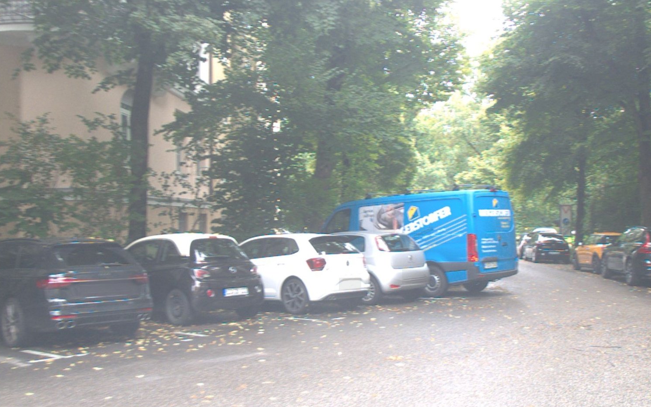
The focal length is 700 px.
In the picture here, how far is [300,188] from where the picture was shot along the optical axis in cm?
2189

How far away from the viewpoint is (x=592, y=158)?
3792cm

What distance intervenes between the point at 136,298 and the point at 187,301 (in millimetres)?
1793

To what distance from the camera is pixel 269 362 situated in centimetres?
789

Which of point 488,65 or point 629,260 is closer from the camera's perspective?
point 629,260

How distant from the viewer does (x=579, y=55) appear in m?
27.4

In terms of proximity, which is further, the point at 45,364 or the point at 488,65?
the point at 488,65

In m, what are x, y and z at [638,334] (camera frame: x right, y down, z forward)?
(4.59, 1.84, 10.38)

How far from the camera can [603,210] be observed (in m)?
34.8

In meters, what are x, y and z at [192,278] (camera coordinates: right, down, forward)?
(-2.12, 1.14, 11.16)

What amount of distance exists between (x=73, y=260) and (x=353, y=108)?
9626 millimetres

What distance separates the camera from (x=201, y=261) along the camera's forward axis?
11325 millimetres

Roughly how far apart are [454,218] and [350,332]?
625cm

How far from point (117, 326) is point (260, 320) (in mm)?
2697

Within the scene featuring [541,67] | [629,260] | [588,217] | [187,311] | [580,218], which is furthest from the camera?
[580,218]

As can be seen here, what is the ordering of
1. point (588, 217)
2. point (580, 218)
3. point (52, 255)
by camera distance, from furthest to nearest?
point (580, 218) → point (588, 217) → point (52, 255)

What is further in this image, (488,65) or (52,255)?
(488,65)

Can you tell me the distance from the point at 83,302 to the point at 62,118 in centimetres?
1145

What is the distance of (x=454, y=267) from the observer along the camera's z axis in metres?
15.5

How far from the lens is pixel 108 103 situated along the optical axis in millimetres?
20632

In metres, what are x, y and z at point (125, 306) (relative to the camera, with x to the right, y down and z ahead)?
(-2.66, 1.31, 9.28)

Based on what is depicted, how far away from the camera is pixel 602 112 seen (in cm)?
2961

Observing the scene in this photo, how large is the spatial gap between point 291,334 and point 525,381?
3828 millimetres
